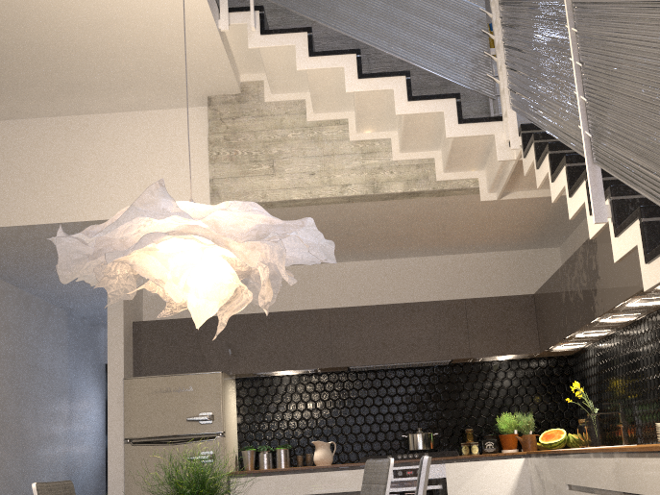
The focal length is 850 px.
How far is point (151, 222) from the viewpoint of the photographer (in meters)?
3.49

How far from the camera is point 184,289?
3287mm

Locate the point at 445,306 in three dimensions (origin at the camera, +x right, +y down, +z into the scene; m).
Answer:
(1.02, 0.52, 7.47)

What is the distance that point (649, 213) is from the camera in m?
2.86

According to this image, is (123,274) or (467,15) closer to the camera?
(123,274)

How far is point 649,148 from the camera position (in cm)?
262

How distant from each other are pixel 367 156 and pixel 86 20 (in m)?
2.05

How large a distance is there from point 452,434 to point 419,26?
3821mm

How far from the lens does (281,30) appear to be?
5359mm

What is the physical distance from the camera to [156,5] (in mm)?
4979

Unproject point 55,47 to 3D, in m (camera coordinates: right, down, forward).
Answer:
(-1.71, -1.24, 5.40)

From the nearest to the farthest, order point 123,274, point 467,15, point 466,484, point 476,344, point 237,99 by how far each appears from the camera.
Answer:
1. point 123,274
2. point 467,15
3. point 237,99
4. point 466,484
5. point 476,344

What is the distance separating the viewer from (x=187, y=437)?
7.03 metres

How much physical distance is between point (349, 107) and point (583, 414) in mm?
3462

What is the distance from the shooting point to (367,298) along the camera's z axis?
7876 mm

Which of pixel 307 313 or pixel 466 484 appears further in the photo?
pixel 307 313

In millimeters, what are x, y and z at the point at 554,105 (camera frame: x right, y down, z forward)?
(1012, -639, 3810)

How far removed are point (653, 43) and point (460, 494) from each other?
198 inches

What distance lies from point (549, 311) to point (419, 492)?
4494 mm

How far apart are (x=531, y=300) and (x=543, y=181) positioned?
10.5 ft

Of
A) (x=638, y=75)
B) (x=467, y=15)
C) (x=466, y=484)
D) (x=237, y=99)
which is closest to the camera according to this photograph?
(x=638, y=75)

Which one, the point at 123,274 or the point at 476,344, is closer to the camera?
the point at 123,274

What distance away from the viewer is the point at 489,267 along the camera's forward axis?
311 inches
